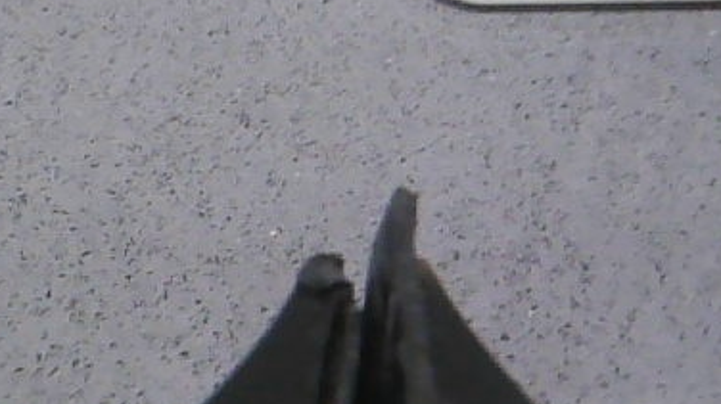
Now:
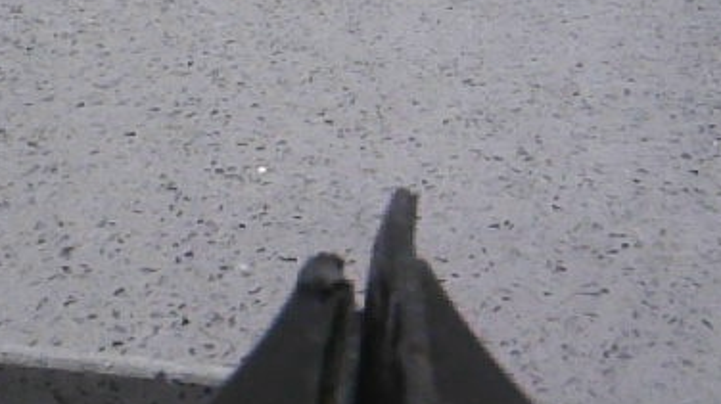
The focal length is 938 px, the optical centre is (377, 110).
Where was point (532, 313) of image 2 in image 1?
out of view
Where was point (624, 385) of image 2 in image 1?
out of view
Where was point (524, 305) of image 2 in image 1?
out of view
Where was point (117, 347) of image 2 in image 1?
out of view
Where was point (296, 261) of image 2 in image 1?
out of view
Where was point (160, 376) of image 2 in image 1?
out of view
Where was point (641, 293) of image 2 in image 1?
out of view
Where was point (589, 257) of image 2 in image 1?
out of view
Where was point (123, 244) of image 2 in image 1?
out of view
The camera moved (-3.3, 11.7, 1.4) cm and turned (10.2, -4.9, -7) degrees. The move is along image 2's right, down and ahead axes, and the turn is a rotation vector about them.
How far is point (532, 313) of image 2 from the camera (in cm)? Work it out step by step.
Match in image 1: out of view, so can't triangulate
Depth ≈ 20.4 cm
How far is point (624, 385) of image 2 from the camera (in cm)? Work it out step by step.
Match in image 1: out of view, so can't triangulate
Depth ≈ 18.8 cm
